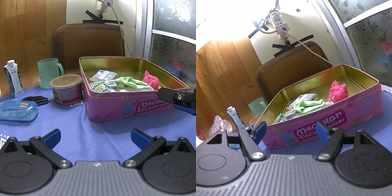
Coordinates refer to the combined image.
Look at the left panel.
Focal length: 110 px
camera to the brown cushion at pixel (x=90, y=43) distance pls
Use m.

0.454m.

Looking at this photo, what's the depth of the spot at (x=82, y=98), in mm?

305mm.

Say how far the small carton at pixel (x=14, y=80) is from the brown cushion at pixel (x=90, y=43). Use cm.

34.0cm.

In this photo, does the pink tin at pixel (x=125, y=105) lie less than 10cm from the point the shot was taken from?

No.

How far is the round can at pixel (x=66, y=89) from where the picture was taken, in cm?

25.8cm.

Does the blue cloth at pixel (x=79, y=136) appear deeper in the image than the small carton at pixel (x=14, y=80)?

No.

